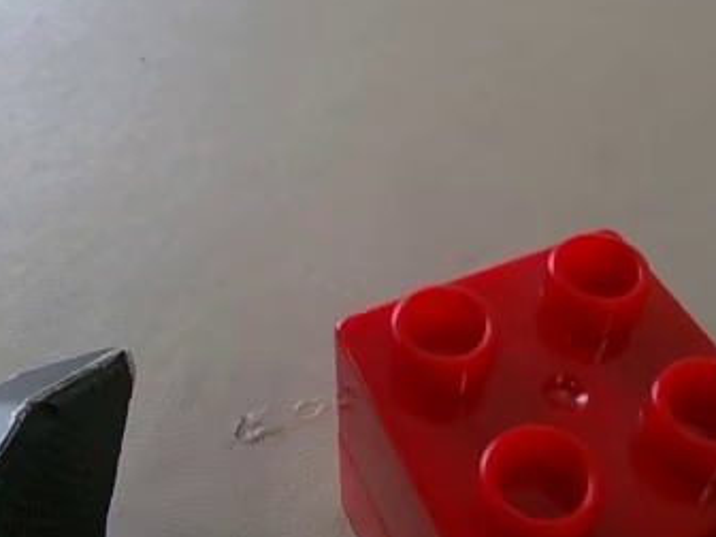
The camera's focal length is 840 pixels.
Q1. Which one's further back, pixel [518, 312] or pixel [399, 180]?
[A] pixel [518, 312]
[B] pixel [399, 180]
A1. [B] pixel [399, 180]

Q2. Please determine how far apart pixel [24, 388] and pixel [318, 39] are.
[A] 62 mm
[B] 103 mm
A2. [B] 103 mm

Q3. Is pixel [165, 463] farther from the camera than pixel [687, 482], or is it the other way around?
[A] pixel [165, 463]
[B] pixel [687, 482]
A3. [A] pixel [165, 463]

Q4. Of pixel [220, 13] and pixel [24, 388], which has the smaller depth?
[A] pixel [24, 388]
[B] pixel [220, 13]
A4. [A] pixel [24, 388]

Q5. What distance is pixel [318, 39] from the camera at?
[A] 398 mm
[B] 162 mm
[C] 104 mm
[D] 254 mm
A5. [B] 162 mm

